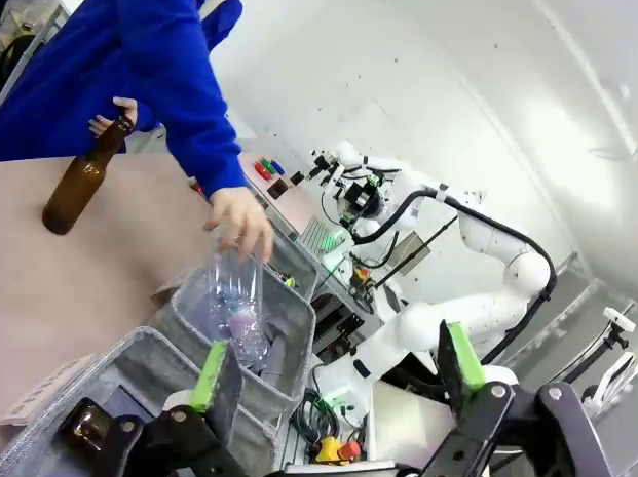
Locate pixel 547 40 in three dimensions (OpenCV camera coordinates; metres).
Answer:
(1.218, -1.066, 1.527)

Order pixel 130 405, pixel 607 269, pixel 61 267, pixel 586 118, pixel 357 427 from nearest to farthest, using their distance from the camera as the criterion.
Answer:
pixel 130 405 → pixel 61 267 → pixel 357 427 → pixel 586 118 → pixel 607 269

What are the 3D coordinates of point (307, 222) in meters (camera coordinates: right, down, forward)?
(-0.070, -0.101, 2.291)

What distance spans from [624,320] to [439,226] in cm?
251.9

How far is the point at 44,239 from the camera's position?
40.8 cm

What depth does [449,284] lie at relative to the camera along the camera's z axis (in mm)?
3160

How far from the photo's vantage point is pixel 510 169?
2838 mm

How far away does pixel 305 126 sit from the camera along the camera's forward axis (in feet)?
9.980

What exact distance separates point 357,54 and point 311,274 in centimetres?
239.4

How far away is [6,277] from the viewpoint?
1.042 feet

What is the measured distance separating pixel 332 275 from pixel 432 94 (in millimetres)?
1762

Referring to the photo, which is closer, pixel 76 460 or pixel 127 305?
pixel 76 460

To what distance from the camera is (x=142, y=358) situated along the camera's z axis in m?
0.375

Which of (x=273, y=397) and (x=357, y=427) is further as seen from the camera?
(x=357, y=427)

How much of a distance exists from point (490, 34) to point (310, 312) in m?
2.211

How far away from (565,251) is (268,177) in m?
2.773

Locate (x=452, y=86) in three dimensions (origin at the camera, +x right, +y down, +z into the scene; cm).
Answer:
(107.9, -123.4, 271.8)

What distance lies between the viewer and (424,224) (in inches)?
116.17

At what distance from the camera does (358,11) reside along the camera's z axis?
2665 mm

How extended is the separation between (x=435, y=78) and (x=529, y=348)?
96.07 inches

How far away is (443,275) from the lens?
10.296 feet

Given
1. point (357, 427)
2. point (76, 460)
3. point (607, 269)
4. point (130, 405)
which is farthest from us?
point (607, 269)

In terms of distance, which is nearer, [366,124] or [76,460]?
[76,460]
